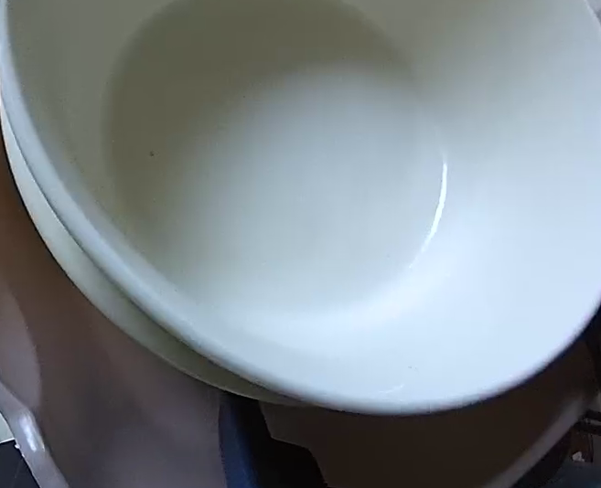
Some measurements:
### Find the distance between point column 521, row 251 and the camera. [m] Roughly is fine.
0.11

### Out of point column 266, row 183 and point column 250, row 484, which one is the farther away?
point column 266, row 183

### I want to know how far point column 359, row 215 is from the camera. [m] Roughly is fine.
0.12

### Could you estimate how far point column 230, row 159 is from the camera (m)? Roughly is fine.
0.12

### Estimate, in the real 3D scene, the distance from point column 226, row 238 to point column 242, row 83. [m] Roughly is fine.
0.04

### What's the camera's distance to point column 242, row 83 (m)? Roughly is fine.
0.12

